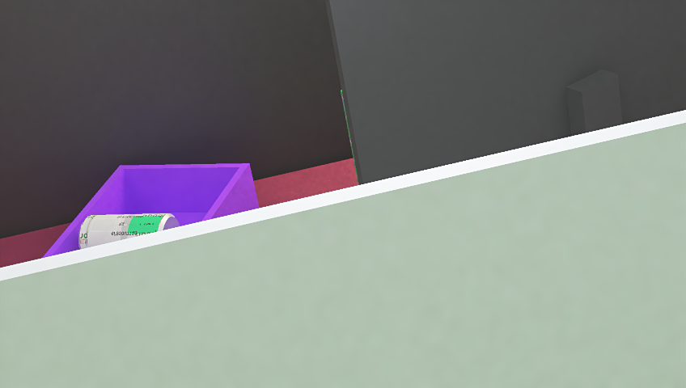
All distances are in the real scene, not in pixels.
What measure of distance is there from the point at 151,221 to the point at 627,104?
632mm

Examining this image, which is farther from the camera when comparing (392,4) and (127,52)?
(127,52)

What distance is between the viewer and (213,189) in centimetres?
220.0

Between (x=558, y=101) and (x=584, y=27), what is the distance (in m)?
0.086

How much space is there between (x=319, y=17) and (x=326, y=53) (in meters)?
0.056

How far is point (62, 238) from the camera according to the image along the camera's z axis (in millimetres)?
2071

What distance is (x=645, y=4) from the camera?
1775 millimetres

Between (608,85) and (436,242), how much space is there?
2.001 feet

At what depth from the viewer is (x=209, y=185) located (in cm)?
219.9

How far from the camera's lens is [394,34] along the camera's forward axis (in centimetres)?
157.4

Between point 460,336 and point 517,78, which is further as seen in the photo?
point 517,78

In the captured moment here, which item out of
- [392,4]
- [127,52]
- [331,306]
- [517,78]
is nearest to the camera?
[331,306]

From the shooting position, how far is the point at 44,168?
7.351 feet

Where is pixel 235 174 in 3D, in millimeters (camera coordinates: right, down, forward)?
(-148, -27, 2152)

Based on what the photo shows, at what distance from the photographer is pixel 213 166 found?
2186 mm

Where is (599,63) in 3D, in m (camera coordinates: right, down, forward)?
(0.288, -0.147, 1.759)

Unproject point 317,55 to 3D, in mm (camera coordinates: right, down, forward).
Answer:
(-36, -198, 2234)

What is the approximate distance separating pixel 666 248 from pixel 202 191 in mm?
1077

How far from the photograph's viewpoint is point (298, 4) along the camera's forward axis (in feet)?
7.204

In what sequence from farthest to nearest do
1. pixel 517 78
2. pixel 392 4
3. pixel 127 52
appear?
1. pixel 127 52
2. pixel 517 78
3. pixel 392 4

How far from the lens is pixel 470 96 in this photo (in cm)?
165.9

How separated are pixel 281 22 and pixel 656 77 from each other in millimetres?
600
